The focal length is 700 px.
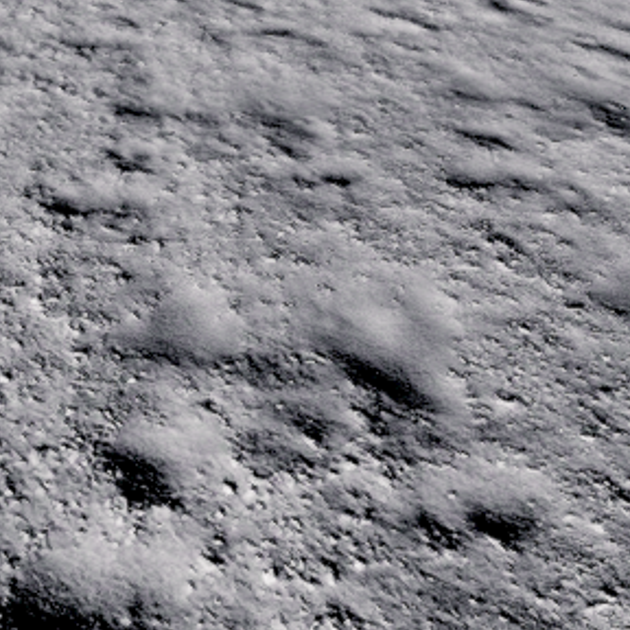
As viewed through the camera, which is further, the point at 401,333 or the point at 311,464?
the point at 401,333

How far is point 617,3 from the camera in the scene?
12.4 m

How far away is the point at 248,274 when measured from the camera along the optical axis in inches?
243

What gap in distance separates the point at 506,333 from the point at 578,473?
1360 millimetres

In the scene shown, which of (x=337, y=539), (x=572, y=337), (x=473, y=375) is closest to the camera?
(x=337, y=539)

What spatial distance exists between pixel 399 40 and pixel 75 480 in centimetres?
836

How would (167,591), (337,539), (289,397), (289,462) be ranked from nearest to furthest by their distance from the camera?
(167,591) < (337,539) < (289,462) < (289,397)

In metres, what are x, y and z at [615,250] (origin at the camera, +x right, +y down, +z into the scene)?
(2.75, -0.59, 6.86)

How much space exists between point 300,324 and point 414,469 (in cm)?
156

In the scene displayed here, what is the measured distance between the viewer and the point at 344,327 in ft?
18.9

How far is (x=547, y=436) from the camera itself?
16.7ft

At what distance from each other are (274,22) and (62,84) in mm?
3589

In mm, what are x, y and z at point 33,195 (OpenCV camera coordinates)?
(-2866, -1204, 6838)

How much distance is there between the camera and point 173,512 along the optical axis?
434 centimetres

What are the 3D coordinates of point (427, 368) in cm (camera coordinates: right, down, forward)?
(83, 42, 548)

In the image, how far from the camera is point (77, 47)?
31.5 ft

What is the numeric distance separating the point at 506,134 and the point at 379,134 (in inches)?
59.1

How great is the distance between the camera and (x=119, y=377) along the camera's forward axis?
16.9ft

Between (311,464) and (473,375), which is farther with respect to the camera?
(473,375)

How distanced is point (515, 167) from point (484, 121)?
1078 mm

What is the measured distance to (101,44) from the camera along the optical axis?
9.70 m

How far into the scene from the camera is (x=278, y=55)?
978 centimetres

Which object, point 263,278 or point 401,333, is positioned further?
point 263,278
